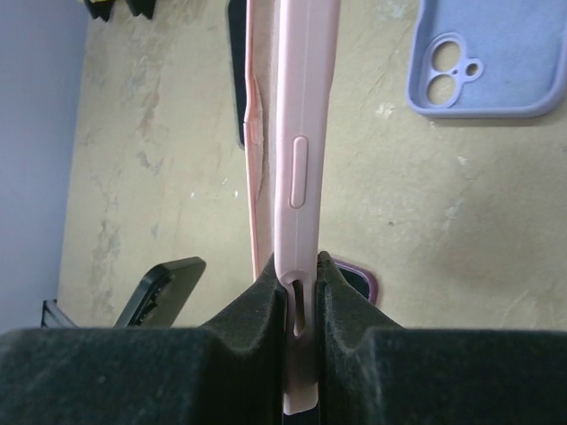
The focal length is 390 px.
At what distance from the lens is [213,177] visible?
36.2cm

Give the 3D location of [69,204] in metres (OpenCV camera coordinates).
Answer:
(-0.360, -0.013, 0.676)

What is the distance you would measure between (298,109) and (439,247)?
0.150m

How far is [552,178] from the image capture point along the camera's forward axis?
16.6cm

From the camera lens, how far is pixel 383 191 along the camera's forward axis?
0.753ft

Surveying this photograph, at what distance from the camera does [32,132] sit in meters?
0.668

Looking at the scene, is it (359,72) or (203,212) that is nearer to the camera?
(359,72)

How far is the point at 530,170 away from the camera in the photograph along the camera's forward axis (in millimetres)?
173

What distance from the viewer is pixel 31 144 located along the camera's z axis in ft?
2.193

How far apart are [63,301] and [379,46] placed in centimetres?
65.6

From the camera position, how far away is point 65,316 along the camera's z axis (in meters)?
0.649

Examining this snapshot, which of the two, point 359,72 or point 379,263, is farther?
point 359,72

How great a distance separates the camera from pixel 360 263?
238 millimetres

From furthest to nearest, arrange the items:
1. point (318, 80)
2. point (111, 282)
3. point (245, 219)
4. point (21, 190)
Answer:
point (21, 190) > point (111, 282) > point (245, 219) > point (318, 80)

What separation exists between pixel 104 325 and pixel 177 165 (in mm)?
264

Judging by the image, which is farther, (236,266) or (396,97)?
(236,266)

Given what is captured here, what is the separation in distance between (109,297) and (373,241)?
41.7 cm

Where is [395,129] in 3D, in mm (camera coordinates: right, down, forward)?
(66, -49, 227)

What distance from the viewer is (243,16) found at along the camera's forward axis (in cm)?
32.8

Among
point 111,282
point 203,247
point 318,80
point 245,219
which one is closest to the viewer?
point 318,80

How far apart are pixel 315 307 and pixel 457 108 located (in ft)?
0.508

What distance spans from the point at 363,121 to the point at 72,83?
63.5 cm

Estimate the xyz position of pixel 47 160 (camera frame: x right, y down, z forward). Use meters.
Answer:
(-0.402, -0.088, 0.685)
